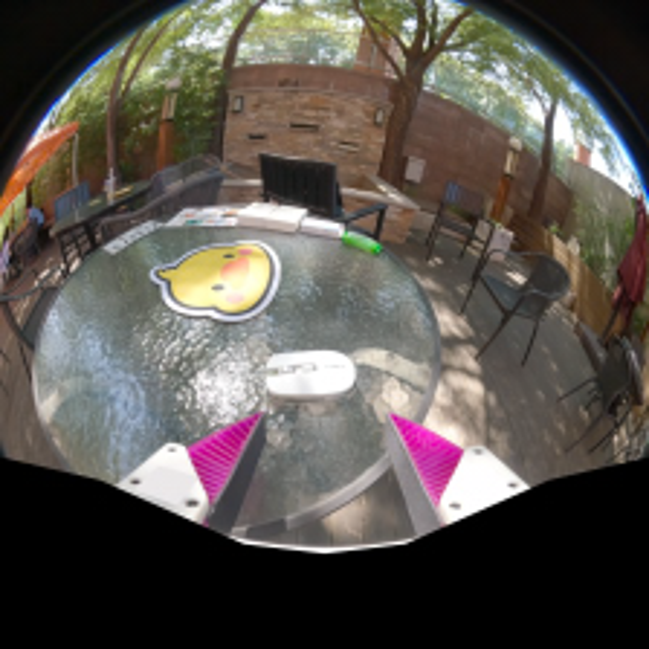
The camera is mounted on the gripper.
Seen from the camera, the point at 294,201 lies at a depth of 1.1 m.
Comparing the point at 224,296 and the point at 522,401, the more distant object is the point at 522,401.
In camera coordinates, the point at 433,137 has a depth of 3.3 m.
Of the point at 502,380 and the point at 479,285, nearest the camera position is the point at 502,380.
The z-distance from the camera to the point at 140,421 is 0.2 m.
